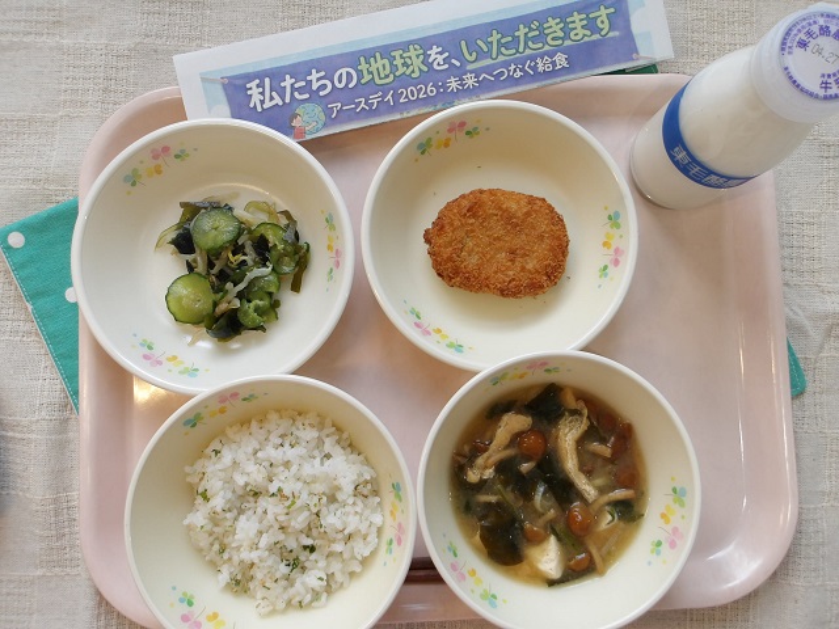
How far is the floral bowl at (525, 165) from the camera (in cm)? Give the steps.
Edge pixels: (360, 236), (638, 234)
Physical span: about 15.1 cm
Span in pixels = sqrt((638 - 360)^2 + (236 - 234)^2) = 278 px
Focal length: about 650 px
Depth = focal length * physical span / span in pixels = 650 * 15.1 / 278 = 35.3 cm
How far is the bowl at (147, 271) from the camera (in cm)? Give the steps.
Edge pixels: (71, 256), (354, 256)
Physical span: about 15.1 cm
Span in pixels = 354 - 71 = 283 px
Depth = focal length * physical span / span in pixels = 650 * 15.1 / 283 = 34.7 cm
